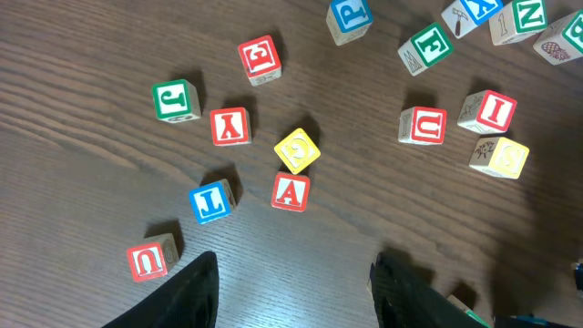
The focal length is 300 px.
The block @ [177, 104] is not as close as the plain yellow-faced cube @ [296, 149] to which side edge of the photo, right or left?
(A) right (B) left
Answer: A
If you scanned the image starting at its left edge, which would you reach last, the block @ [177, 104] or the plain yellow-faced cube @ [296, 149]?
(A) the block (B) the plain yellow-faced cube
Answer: B
